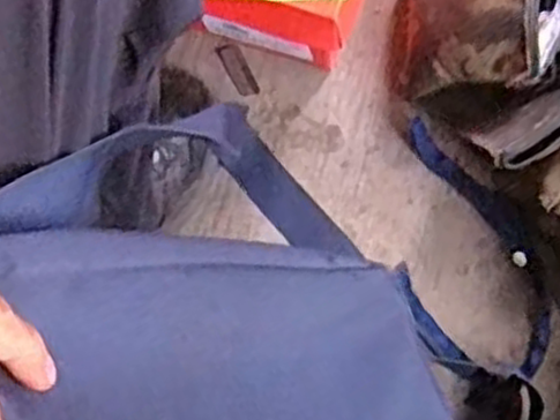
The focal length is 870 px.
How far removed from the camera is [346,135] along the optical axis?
66.1 centimetres

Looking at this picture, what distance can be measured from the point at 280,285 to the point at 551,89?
318mm

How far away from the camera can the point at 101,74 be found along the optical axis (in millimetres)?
334

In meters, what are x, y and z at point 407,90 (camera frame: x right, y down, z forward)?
(0.096, -0.090, 0.646)

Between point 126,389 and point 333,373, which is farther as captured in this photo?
point 333,373

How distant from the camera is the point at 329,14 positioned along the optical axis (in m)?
0.561

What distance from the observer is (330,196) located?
659mm

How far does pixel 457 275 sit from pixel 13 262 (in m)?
0.418

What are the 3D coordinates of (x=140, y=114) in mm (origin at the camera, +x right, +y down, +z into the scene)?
(-58, -40, 369)

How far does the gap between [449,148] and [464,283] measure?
10.3cm

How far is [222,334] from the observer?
346 millimetres

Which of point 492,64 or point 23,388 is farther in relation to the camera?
point 492,64

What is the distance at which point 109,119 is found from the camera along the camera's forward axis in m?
0.346

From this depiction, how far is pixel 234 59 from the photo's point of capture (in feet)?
2.222

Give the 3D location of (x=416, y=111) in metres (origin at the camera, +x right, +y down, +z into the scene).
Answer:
(0.105, -0.076, 0.656)

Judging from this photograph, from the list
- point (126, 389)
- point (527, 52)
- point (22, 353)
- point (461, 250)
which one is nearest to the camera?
point (22, 353)

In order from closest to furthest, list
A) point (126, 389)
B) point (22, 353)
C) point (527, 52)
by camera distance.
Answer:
point (22, 353)
point (126, 389)
point (527, 52)

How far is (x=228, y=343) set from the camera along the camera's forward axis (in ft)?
1.138

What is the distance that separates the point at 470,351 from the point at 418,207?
0.376ft

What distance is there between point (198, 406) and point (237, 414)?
17mm

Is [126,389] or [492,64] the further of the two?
[492,64]

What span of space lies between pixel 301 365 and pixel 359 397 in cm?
3.2

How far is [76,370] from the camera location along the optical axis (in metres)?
0.303
